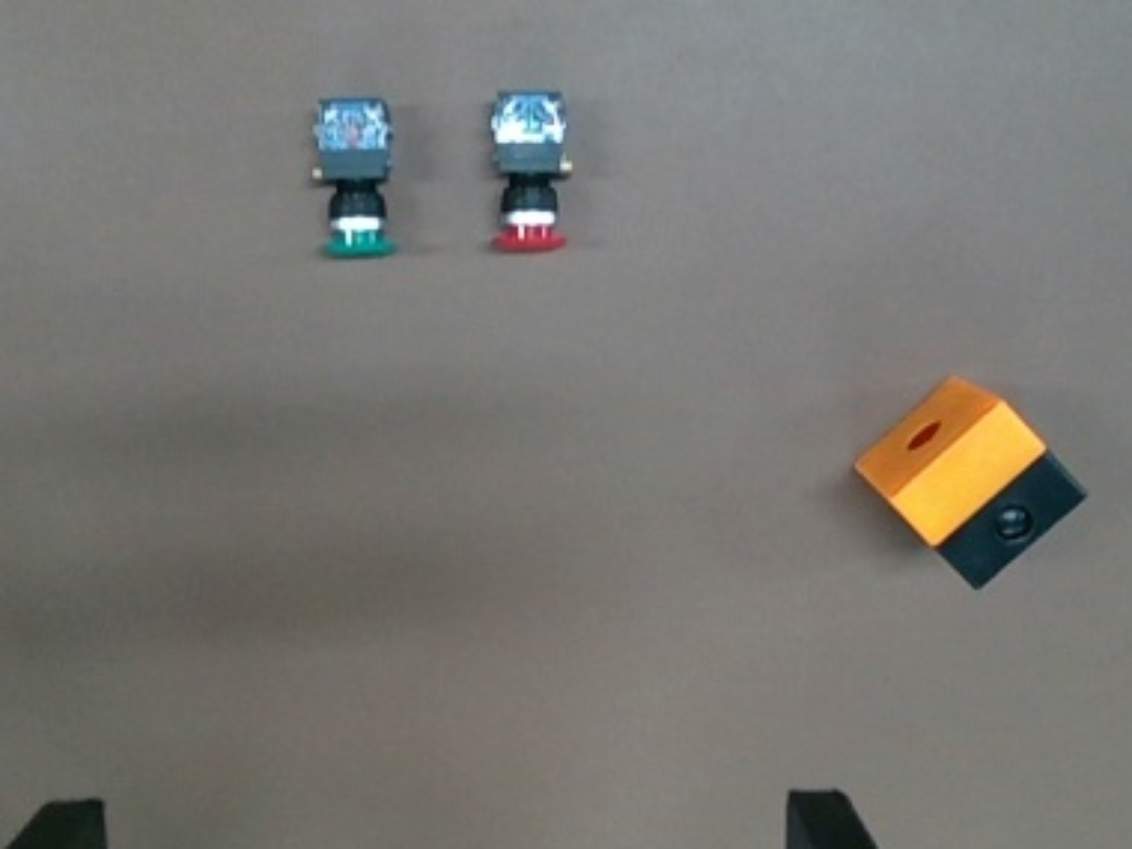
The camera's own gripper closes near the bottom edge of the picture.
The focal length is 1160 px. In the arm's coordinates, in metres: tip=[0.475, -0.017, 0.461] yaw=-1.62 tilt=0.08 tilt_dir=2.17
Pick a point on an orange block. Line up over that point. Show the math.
Orange block: at (969, 484)
Spot straight below the gripper: (550, 364)
Error right in the image ≈ 0.203 m
Error up in the image ≈ -0.048 m
Image right, in the arm's axes = (cos(yaw), sin(yaw)) = (cos(-1.62), sin(-1.62)) = (-0.049, -0.999)
Image up, in the arm's axes = (-sin(yaw), cos(yaw)) = (0.999, -0.049)
Move = error right × image right + error up × image up = 0.203 × (-0.049, -0.999) + (-0.048) × (0.999, -0.049) = (-0.058, -0.200) m
New position = tip + move = (0.475, -0.017) + (-0.058, -0.200) = (0.417, -0.217) m
Length of the move = √((-0.058)² + (-0.200)²) = 0.208 m
Lined up to begin with (within 0.02 m)? 0.208 ≥ 0.02, so no
